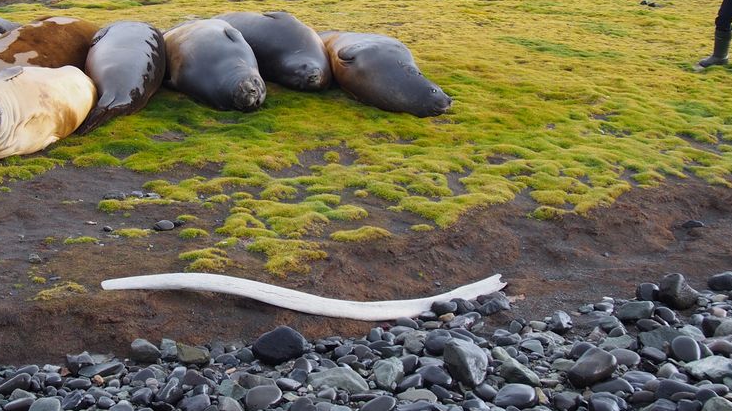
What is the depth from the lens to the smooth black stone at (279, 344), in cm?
629.7
